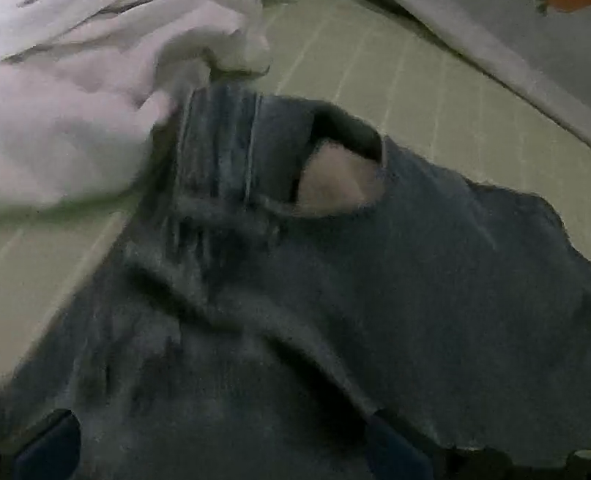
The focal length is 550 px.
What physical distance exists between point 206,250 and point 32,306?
0.082 metres

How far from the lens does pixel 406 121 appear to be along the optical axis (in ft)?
1.279

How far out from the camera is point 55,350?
0.207m

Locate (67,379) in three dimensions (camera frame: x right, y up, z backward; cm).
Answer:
(-9.0, -5.5, -19.8)

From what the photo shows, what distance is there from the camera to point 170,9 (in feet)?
0.992

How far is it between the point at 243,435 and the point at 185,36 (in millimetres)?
221

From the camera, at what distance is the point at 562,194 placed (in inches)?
15.62

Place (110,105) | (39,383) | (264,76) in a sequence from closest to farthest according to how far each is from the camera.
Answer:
(39,383)
(110,105)
(264,76)

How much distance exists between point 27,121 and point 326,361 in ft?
0.609

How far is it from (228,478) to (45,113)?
0.634ft

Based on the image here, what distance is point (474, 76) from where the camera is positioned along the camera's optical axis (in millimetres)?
476

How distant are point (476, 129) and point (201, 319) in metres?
0.295

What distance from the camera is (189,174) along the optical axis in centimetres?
25.5

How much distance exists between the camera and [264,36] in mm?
389

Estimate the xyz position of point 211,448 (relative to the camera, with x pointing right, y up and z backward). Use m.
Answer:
(-0.030, -0.077, -0.188)

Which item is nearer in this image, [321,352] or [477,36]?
[321,352]

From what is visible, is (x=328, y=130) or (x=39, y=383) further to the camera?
(x=328, y=130)

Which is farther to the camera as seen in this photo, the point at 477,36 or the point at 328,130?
the point at 477,36

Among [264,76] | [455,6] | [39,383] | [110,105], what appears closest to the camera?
[39,383]

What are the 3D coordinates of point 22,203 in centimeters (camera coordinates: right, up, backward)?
(-13.5, 2.0, -24.8)

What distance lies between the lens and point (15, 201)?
0.807 feet

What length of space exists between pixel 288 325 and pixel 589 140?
415mm

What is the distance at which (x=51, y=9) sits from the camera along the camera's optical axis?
28.0 cm
